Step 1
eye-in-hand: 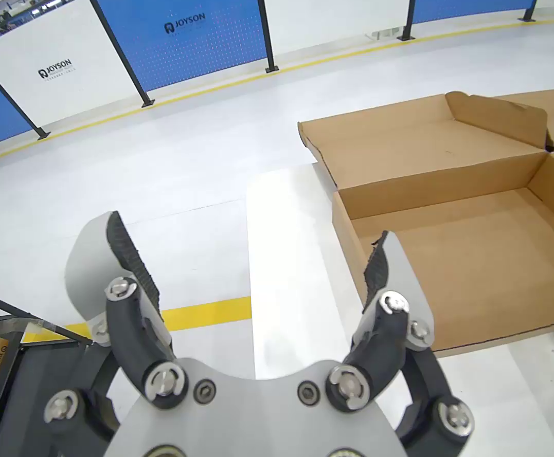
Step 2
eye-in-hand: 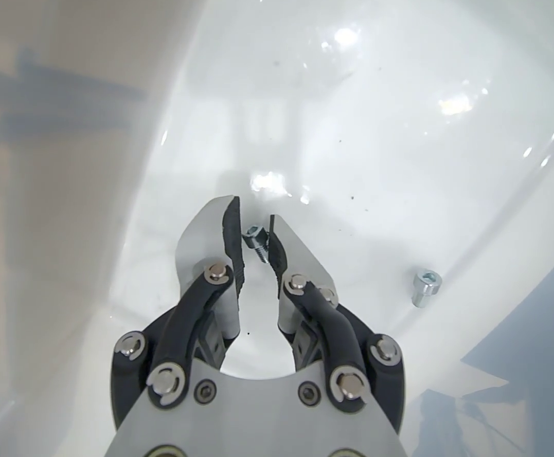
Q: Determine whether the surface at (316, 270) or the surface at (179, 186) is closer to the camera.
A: The surface at (316, 270) is the nearer one.
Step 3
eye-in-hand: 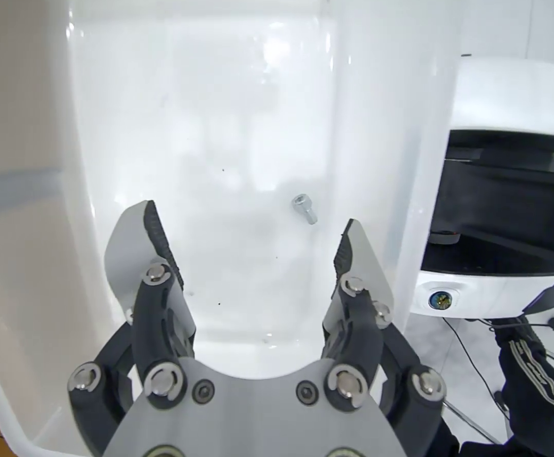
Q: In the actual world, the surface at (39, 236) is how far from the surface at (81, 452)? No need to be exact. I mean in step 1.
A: Roughly 7 feet.
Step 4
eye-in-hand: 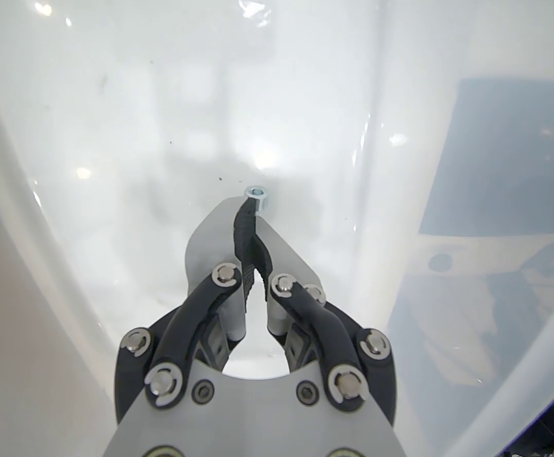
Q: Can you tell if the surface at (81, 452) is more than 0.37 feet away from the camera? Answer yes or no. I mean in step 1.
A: No.
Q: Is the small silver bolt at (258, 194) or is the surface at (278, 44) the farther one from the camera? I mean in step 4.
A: The farther one is the small silver bolt at (258, 194).
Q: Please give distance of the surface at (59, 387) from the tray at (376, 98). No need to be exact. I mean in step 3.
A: Approximately 1 foot.
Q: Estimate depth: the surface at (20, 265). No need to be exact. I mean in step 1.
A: 4 feet.
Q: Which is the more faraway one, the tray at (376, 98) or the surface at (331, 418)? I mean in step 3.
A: The tray at (376, 98) is the more distant one.
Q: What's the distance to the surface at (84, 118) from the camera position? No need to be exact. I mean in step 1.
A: It's roughly 9 feet from the lens.
